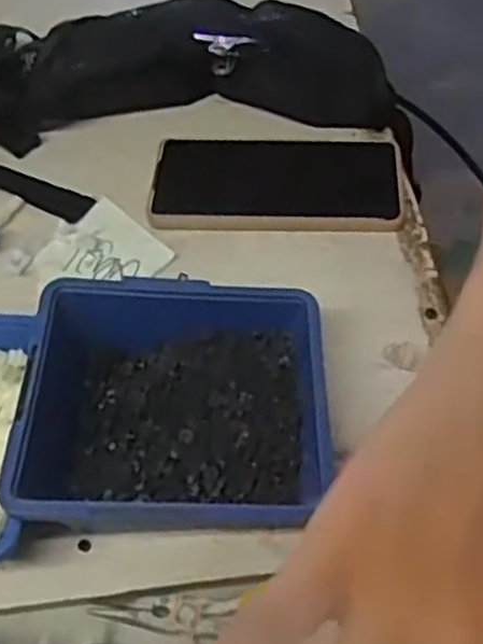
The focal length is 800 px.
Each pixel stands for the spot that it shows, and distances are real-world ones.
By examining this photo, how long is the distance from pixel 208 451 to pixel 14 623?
10.9cm

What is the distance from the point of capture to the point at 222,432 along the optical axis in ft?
1.331

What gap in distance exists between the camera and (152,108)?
55.7cm

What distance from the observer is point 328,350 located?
0.455m

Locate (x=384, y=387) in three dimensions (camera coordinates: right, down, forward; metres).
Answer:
(0.077, 0.034, 0.439)

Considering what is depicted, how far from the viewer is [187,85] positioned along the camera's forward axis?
0.546m

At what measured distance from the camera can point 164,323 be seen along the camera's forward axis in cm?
41.9

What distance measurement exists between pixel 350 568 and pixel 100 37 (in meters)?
0.441

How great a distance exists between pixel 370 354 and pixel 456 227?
98.9cm

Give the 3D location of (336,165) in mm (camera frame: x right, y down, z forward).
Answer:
(65, -107, 536)

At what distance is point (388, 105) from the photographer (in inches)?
21.86

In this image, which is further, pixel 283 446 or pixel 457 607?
pixel 283 446

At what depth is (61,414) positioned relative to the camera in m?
0.412

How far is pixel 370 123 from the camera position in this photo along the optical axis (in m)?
0.552

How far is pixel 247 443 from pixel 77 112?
0.944 ft

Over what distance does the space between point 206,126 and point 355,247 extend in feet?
0.481

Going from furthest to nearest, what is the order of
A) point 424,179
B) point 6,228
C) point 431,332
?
point 424,179
point 6,228
point 431,332

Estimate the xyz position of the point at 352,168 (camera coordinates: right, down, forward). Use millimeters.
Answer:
(75, -104, 532)

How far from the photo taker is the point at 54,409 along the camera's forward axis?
41.2 cm

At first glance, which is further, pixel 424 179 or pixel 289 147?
pixel 424 179

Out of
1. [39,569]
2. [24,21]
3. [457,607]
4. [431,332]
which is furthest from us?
[24,21]

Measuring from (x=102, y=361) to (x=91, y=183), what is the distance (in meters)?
0.165

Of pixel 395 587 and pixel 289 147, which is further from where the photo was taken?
pixel 289 147
